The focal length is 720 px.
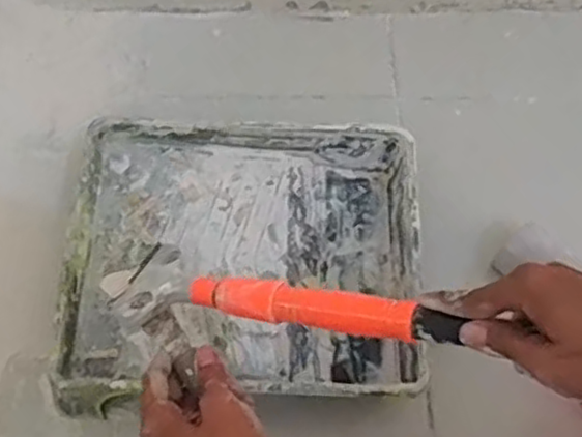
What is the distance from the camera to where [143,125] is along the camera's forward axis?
2.496 feet

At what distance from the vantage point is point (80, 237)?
2.333 feet

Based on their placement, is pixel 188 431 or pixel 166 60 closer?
pixel 188 431

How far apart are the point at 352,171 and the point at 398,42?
198mm

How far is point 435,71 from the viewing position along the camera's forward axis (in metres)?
0.867

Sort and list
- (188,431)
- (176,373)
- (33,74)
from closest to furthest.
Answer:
(188,431) < (176,373) < (33,74)

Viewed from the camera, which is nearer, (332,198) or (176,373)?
(176,373)

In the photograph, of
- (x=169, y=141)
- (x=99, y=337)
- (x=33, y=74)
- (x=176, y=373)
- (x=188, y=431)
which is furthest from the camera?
(x=33, y=74)

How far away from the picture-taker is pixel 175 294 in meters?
0.555

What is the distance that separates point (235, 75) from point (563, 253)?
0.436 meters

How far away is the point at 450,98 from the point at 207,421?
523mm

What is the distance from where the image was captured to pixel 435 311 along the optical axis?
1.549 ft

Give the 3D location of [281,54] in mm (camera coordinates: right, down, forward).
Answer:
(-12, -205, 896)

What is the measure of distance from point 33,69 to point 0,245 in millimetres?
236

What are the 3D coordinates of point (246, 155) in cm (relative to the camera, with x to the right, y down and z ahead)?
(-4.8, -6.8, 78.6)

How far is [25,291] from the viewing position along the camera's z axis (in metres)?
0.759

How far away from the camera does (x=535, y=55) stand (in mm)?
881

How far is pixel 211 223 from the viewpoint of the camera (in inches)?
29.54

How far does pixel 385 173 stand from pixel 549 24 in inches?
12.28

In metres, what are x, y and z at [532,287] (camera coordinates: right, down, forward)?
(0.138, 0.039, 0.409)

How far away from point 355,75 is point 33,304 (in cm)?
45.4

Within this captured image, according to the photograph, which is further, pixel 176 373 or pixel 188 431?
pixel 176 373

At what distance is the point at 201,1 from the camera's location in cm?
89.5
